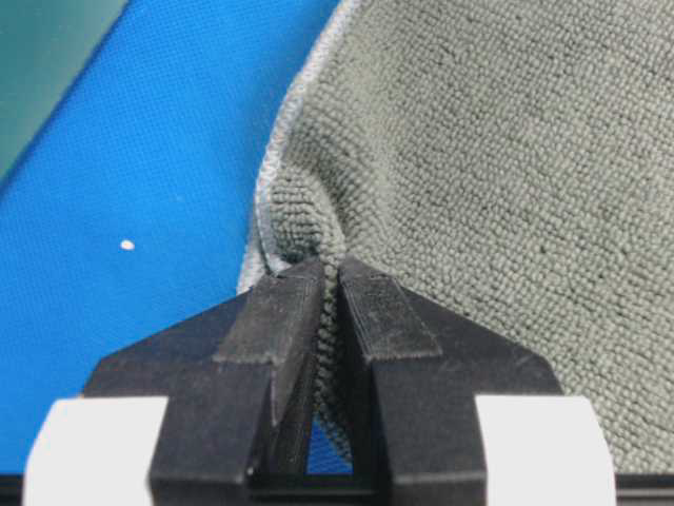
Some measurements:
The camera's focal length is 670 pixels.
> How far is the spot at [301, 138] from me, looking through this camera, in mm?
162 millimeters
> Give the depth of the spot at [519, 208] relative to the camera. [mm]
166 millimeters
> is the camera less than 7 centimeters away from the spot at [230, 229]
no
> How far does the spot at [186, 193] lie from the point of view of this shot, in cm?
17.3 centimeters
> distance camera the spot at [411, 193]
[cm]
16.7 centimeters
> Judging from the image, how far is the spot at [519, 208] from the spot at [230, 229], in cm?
7.3 centimeters
